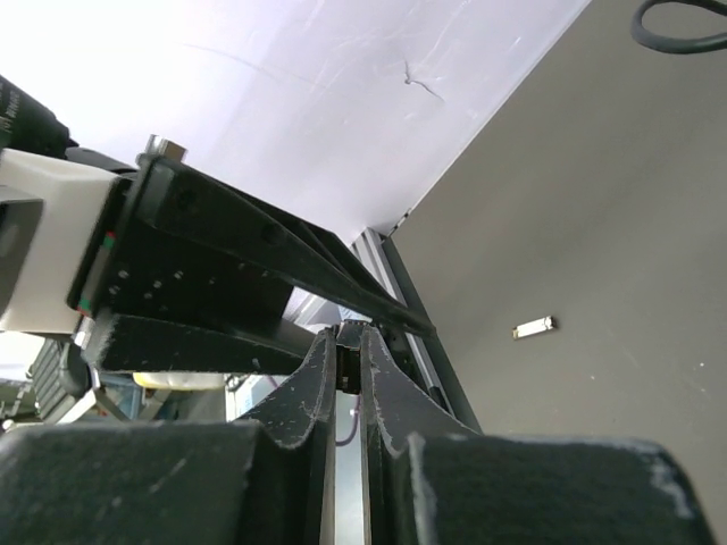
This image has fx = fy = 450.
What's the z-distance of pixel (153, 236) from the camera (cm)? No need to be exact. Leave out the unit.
15
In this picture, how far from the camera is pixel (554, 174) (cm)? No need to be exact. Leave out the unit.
56
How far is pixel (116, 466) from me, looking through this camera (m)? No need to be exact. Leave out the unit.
0.03
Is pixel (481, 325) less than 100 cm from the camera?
Yep
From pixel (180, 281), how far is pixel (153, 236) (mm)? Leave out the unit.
21
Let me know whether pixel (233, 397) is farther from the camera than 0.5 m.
Yep
